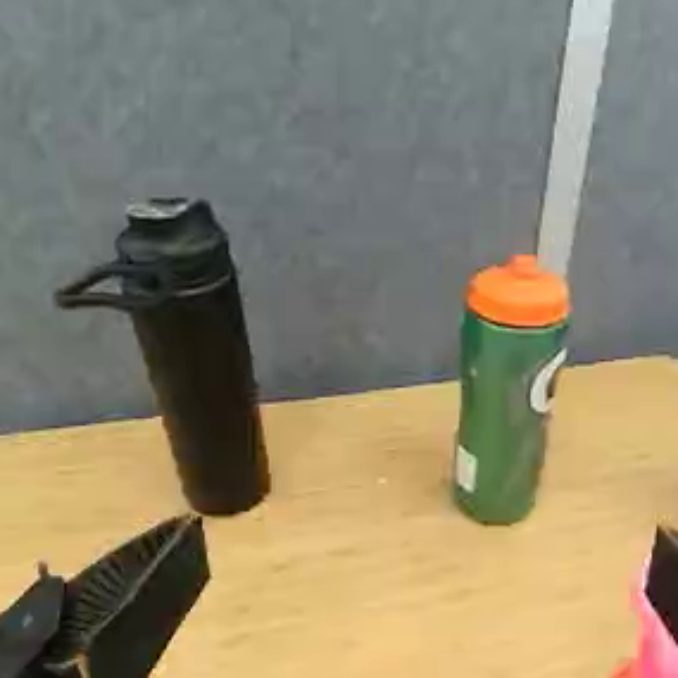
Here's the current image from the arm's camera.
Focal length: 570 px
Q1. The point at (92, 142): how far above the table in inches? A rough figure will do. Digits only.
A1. 10

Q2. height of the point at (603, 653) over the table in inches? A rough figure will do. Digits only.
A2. 0

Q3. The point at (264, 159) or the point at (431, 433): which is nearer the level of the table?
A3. point at (431, 433)

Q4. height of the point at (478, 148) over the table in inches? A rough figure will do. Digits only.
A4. 10

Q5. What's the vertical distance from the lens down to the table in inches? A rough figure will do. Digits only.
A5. 14

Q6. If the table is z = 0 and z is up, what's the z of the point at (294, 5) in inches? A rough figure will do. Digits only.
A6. 14

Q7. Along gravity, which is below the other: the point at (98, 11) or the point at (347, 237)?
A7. point at (347, 237)

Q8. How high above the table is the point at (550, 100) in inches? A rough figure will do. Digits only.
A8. 11

